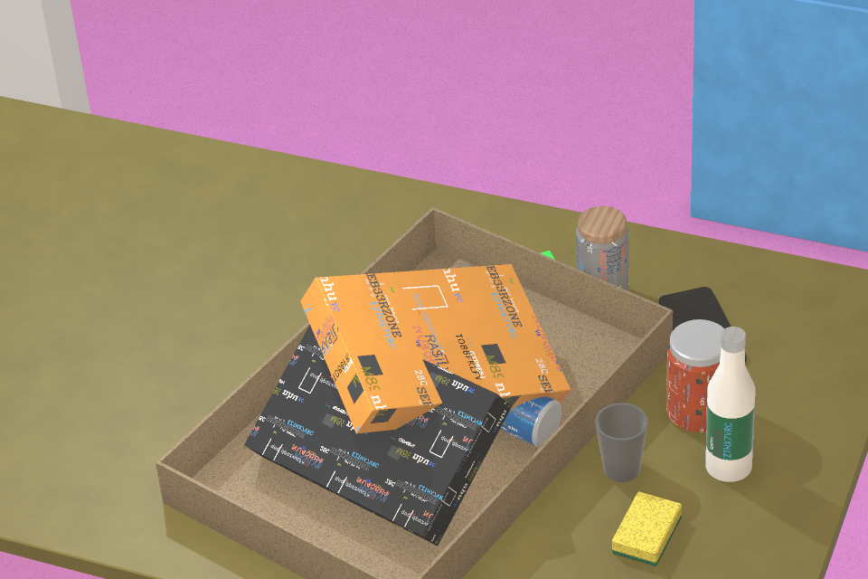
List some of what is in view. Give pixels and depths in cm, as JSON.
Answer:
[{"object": "bottle", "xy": [731, 412], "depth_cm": 313.8}, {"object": "box", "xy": [382, 463], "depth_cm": 316.8}]

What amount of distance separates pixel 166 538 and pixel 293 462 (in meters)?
0.188

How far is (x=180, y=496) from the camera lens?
126.39 inches

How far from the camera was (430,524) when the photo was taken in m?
3.123

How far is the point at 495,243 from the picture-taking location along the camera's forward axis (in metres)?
3.501

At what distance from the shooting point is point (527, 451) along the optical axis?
10.753 ft

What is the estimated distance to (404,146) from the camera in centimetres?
511.0

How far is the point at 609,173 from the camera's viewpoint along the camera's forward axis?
5010mm

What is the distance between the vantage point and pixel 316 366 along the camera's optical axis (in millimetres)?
3249

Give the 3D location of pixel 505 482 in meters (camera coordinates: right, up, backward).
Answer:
(0.093, -0.250, -3.238)

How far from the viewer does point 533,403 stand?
10.663 feet

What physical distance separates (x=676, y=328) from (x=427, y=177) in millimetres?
1836

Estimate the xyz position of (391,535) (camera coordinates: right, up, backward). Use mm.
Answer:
(-55, -312, -3181)

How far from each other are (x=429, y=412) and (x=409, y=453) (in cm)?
5.9

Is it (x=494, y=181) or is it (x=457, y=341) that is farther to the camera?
(x=494, y=181)

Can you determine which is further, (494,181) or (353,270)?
(494,181)

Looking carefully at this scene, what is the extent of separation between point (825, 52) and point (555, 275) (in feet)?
4.116

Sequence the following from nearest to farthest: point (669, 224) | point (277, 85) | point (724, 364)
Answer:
1. point (724, 364)
2. point (669, 224)
3. point (277, 85)
